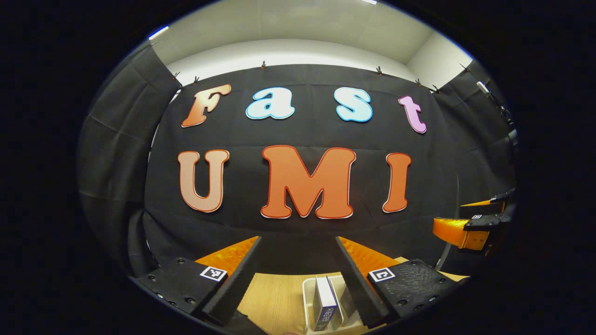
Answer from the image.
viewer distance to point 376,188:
59.3 centimetres
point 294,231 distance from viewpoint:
57.1 centimetres
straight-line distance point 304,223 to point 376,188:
36.2 centimetres
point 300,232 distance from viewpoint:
57.2 centimetres
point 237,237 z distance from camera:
56.4 centimetres
